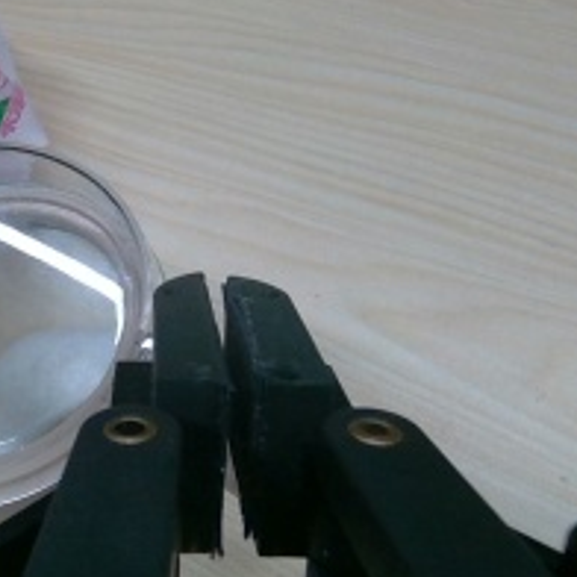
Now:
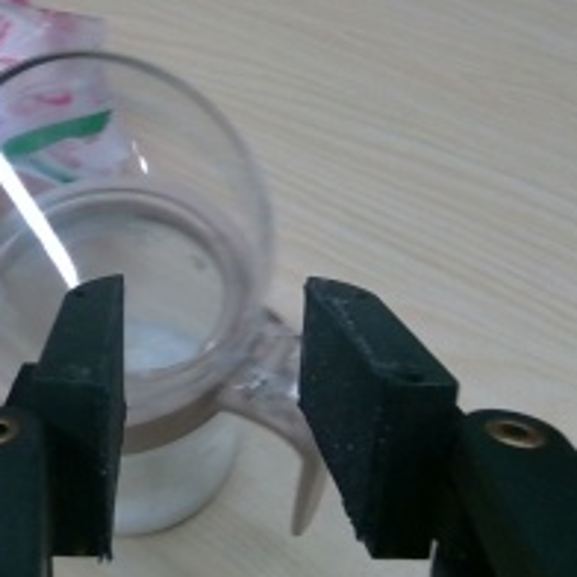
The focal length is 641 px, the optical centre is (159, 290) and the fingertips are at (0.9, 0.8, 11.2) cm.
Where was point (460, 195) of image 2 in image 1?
[421, 123]
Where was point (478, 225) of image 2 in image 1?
[444, 154]
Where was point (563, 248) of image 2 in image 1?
[543, 165]
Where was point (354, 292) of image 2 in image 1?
[264, 290]
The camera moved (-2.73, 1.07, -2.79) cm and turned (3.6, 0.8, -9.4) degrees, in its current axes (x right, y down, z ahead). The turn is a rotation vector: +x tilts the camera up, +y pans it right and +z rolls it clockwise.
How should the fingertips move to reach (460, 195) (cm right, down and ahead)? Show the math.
Match in image 1: (421, 123)
Lens distortion: small
Corrected for the turn = (421, 123) rotated by (-3.6, -0.8, 9.4) degrees = (428, 209)
Parallax in x = 428 - 460 = -32 px
Pixels from centre = 428 - 159 = 269 px
Depth = (focal length * move right - pixels from centre * move ahead) / parallax = (641 * (-2.73) - 269 * (-2.79)) / (-32) = (-1749.93 - (-750.51)) / (-32) = -999.42 / (-32) = 31.2 cm
Right of the camera: about 14.8 cm
Down from the camera: about -4.6 cm
Offset = (right, down, depth) - fingertips = (14.8, -4.6, 31.2) - (0.9, 0.8, 11.2) = (13.9, -5.4, 20.0) cm
Is that point where the fingertips would close? no
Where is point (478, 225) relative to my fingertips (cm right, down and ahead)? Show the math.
Match in image 1: (444, 154)
Lens distortion: small
Corrected for the turn = (444, 154) rotated by (-3.6, -0.8, 9.4) degrees = (446, 243)
Parallax in x = 446 - 478 = -32 px
Pixels from centre = 446 - 159 = 287 px
Depth = (focal length * move right - pixels from centre * move ahead) / parallax = (641 * (-2.73) - 287 * (-2.79)) / (-32) = (-1749.93 - (-800.73)) / (-32) = -949.2 / (-32) = 29.7 cm
Right of the camera = (x - centre x) * depth / focal length = (478 - 159) * 29.7 / 641 = 14.8 cm
Down from the camera = (y - centre y) * depth / focal length = (225 - 290) * 29.7 / 641 = -3.0 cm
Offset = (right, down, depth) - fingertips = (14.8, -3.0, 29.7) - (0.9, 0.8, 11.2) = (13.9, -3.8, 18.5) cm
Is that point where the fingertips would close? no
